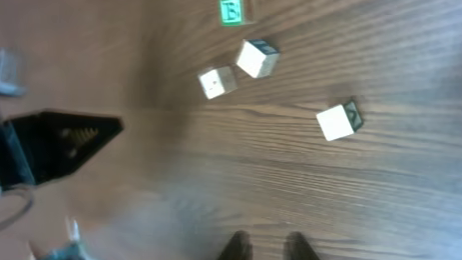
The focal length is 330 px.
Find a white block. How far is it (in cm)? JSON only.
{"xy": [259, 55], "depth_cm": 34.6}
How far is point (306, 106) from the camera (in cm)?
36.6
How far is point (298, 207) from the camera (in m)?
0.415
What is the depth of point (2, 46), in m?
0.858
